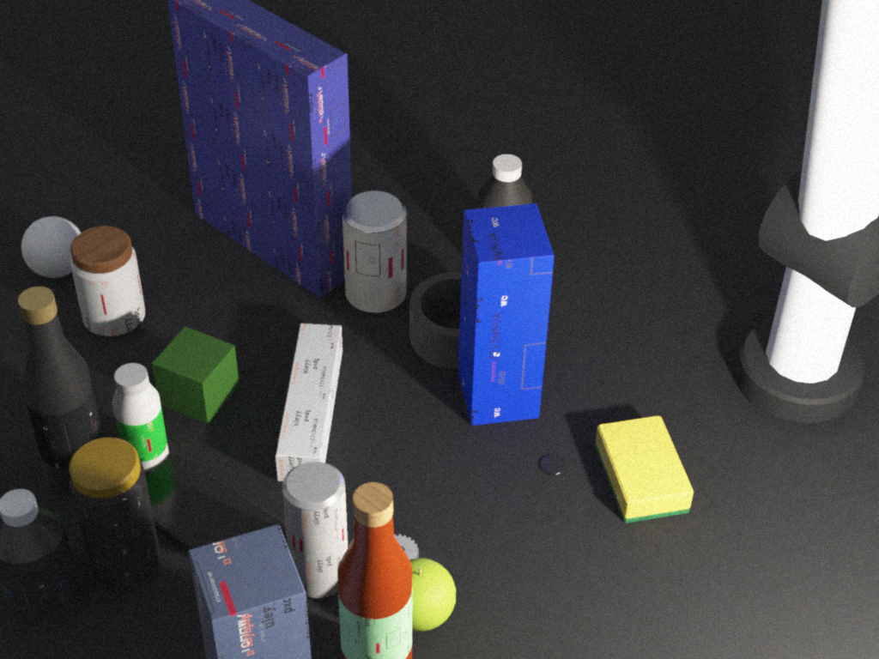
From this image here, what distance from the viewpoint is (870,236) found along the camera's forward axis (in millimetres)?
1337

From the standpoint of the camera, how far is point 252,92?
149.2 centimetres

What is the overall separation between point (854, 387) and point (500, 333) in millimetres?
372

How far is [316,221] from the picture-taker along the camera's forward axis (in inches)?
60.60

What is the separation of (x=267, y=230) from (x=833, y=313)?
0.604m

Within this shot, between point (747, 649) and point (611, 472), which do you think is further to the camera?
point (611, 472)

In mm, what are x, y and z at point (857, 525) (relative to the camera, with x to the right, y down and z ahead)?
(394, 185, 1404)

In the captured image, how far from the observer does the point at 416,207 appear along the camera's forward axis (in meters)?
1.727

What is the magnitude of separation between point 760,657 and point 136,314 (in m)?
0.720

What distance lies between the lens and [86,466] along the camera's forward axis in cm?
125.5

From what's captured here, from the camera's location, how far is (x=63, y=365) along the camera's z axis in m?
1.311

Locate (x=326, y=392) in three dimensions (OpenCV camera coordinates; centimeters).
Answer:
(-11.1, 6.2, 146.3)

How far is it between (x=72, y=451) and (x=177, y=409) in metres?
0.146

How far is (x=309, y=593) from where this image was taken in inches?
52.23

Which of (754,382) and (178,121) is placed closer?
(754,382)

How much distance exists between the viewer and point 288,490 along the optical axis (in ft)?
4.105

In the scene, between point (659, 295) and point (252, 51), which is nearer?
point (252, 51)
